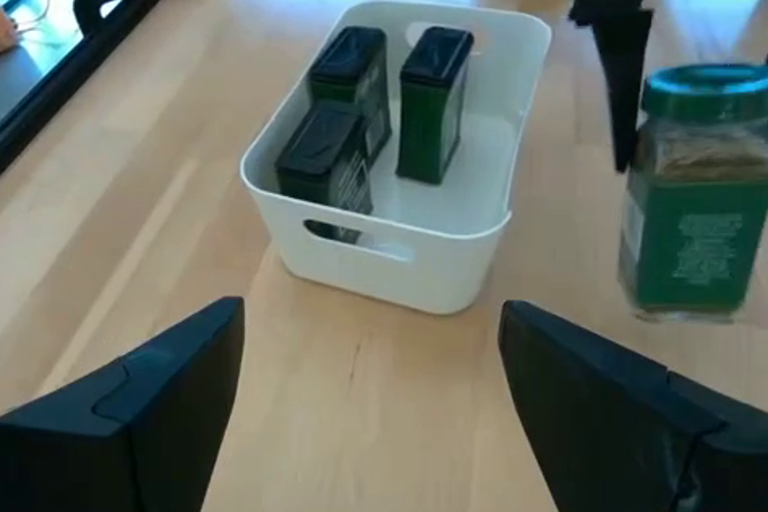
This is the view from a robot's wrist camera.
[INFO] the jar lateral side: right
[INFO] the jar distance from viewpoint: 20.4 cm
